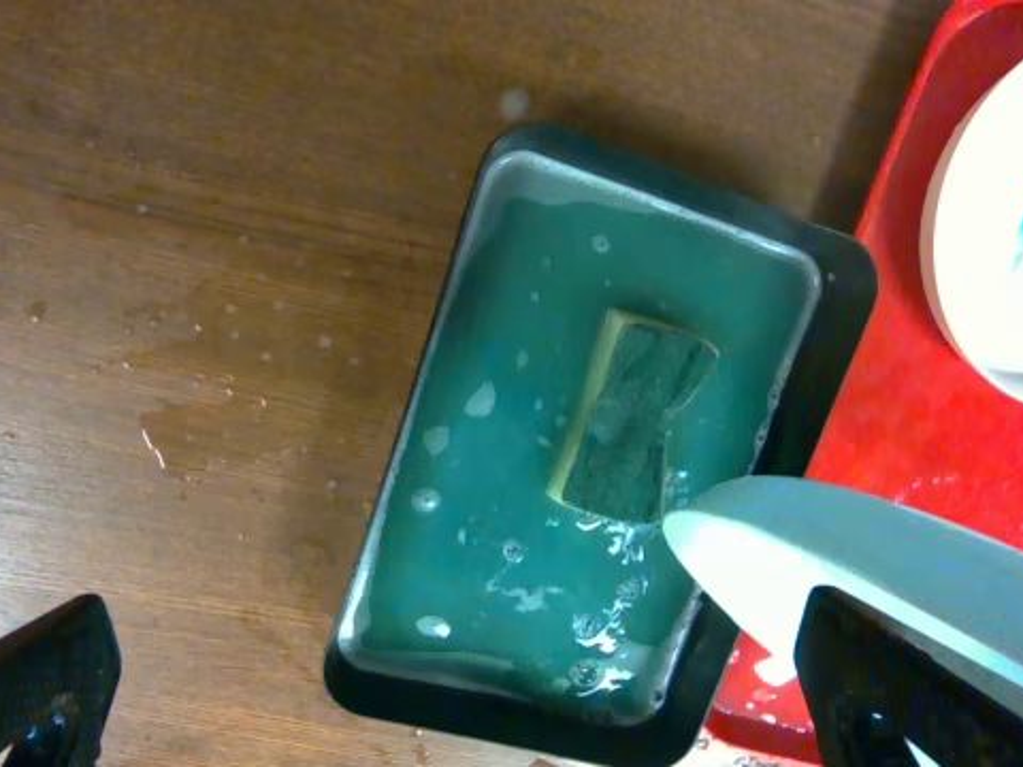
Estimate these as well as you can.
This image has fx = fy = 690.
the sponge maximum length (millimetres): 95
the basin seen at (x=482, y=427)–the sponge seen at (x=634, y=416) distance (millimetres): 71
the sponge measured width (millimetres): 48
the sponge distance from lens (millimetres): 326
